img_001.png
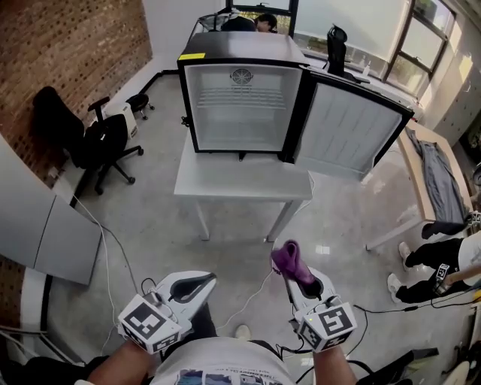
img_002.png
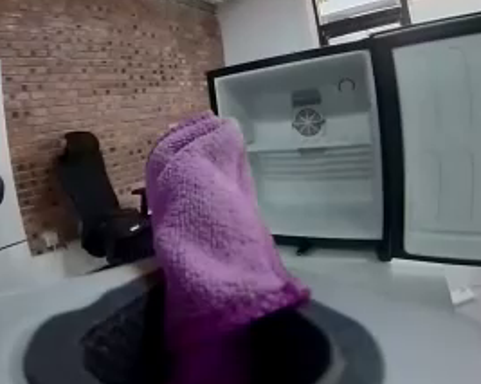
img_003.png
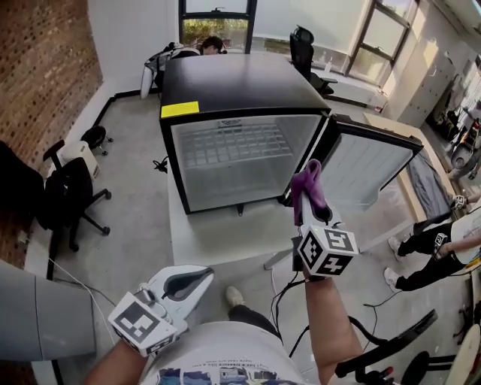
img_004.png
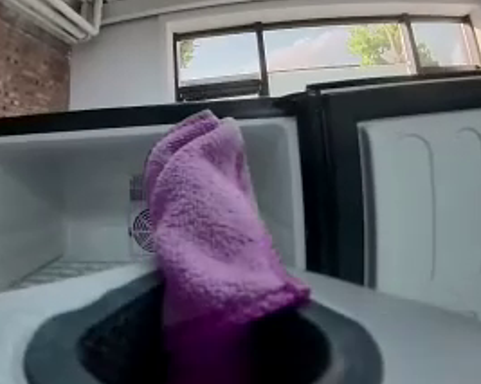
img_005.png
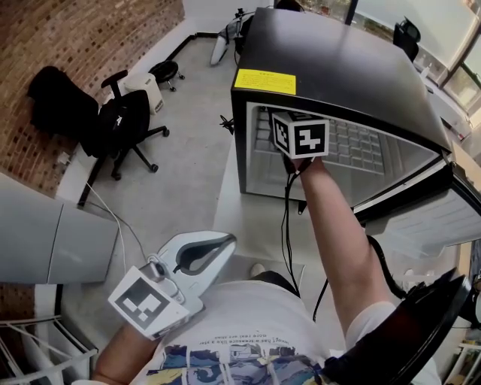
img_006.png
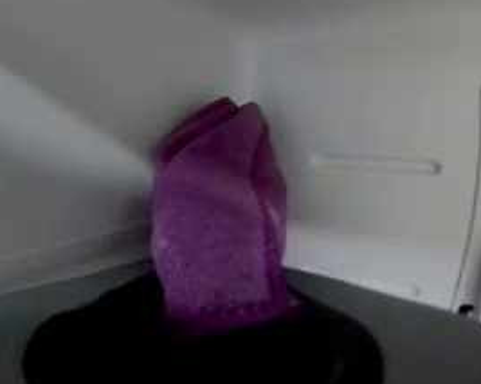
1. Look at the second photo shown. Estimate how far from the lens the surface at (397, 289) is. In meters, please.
about 0.50 metres
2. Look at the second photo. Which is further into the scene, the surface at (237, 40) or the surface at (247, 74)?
the surface at (237, 40)
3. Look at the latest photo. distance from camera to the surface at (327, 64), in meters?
about 0.11 metres
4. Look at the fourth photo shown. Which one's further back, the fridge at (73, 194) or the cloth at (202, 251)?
the fridge
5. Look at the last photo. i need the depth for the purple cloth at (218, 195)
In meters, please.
about 0.10 metres
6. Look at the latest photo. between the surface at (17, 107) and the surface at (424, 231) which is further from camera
the surface at (424, 231)
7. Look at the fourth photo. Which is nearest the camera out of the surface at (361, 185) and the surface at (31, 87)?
the surface at (361, 185)
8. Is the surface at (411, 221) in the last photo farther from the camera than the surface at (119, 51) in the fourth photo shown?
no
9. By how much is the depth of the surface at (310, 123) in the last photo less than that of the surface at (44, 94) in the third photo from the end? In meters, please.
1.79 metres
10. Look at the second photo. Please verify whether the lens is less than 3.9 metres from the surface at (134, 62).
yes
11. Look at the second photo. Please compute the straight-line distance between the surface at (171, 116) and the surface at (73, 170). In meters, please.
about 1.16 metres
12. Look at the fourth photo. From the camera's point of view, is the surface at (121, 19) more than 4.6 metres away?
no
